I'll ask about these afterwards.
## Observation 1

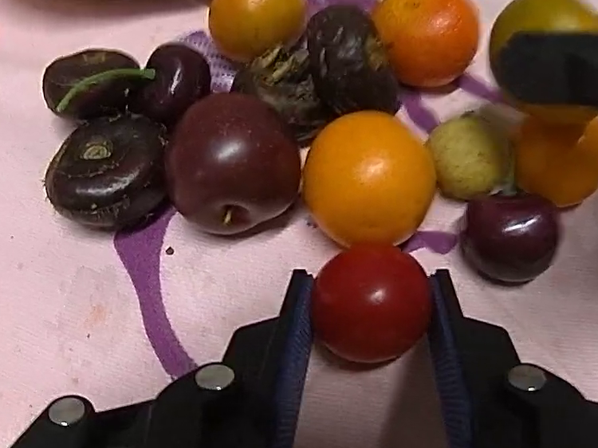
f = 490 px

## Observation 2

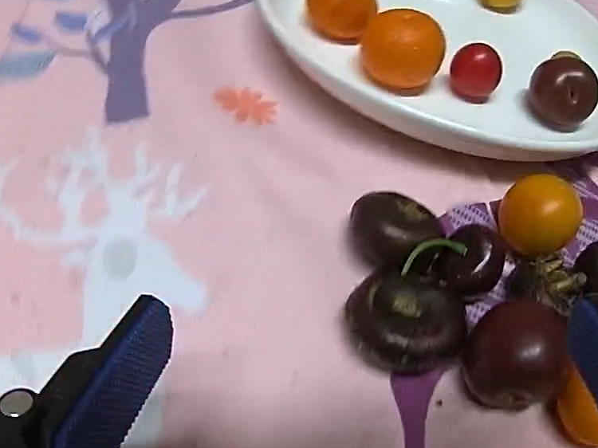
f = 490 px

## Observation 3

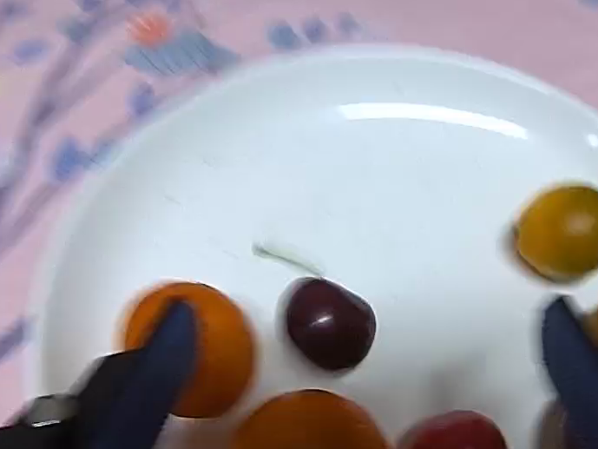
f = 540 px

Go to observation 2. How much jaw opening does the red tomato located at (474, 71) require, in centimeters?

2.8 cm

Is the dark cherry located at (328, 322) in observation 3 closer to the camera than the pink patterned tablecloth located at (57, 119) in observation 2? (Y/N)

Y

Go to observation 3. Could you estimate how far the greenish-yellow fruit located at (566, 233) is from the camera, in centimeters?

18.3 cm

